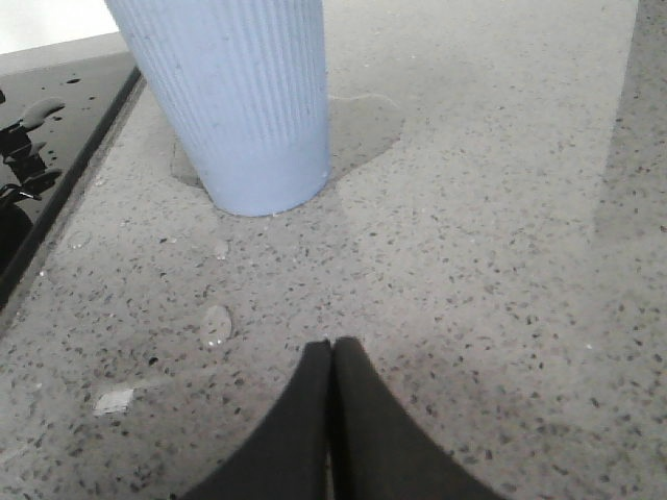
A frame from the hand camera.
<question>Along the viewing direction, how far away is point x=665, y=322?</question>
<answer>The depth is 15.5 cm.</answer>
<question>Need depth of point x=315, y=225 from the camera.</question>
<answer>About 21.5 cm.</answer>
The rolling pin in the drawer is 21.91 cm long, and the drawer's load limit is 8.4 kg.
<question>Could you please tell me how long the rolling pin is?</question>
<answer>The rolling pin is 21.91 cm long.</answer>
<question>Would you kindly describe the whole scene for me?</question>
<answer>A ribbed, light-blue cup stands on a grey speckled counter, with part of a dark hob at the left edge. There are a few small pale spots on the counter, and dark gripper fingers reach in from the bottom of the photo.</answer>
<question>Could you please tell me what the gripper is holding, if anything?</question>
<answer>The gripper isn't holding anything that can be seen.</answer>
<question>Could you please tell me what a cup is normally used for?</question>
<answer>A cup is normally used for holding drinks.</answer>
<question>Check whether the speckled stone counter at pixel x=490, y=260 lies at a greater depth than point x=541, y=423. (yes/no)</question>
<answer>Yes.</answer>
<question>Checking: how far is the ribbed pale-blue cup at pixel x=229, y=99 from my camera right now?</question>
<answer>Maybe 18.1 cm.</answer>
